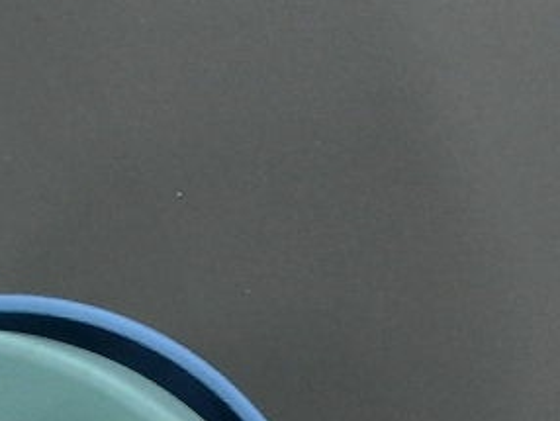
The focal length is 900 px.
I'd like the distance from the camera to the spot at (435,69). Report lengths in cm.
22.8 cm
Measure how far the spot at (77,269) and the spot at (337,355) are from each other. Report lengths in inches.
2.8 in
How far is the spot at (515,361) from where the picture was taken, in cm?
22.4 cm
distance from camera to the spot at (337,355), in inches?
9.0 in
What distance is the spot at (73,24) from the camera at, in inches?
9.3 in
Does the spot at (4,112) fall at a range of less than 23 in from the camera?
Yes
